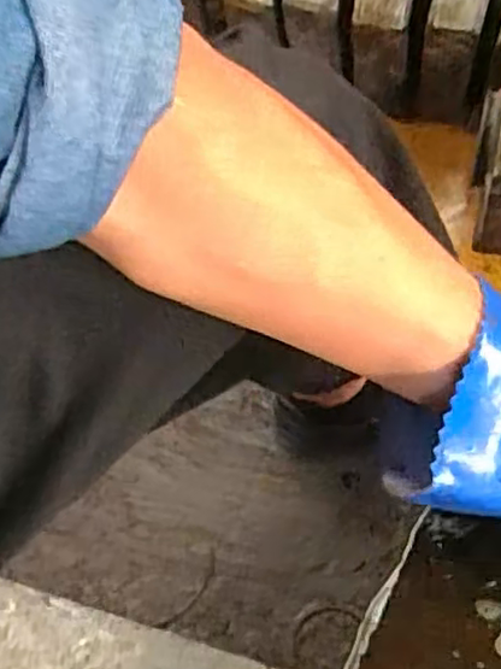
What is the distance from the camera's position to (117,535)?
84.1cm

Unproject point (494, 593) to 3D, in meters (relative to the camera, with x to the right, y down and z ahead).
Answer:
(0.153, 0.163, 0.459)

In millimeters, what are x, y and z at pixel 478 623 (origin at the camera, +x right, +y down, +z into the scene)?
(143, 182, 458)

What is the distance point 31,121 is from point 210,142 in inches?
2.41

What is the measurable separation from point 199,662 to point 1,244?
603 mm

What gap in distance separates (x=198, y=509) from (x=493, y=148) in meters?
0.490

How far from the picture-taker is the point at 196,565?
0.813 m

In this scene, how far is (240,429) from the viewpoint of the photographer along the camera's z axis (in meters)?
0.872

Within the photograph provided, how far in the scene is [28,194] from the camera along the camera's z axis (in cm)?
26.9

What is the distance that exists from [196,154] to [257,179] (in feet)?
0.076

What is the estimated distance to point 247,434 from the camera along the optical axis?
868 mm

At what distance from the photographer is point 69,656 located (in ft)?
2.606

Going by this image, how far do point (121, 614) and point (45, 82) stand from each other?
2.197 feet

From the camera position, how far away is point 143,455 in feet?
2.856

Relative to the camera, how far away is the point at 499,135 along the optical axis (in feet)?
2.531

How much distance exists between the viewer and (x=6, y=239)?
28.6cm

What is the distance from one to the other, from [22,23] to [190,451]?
0.660 metres

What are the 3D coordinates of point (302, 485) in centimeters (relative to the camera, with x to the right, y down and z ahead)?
(5.9, 16.7, 83.4)
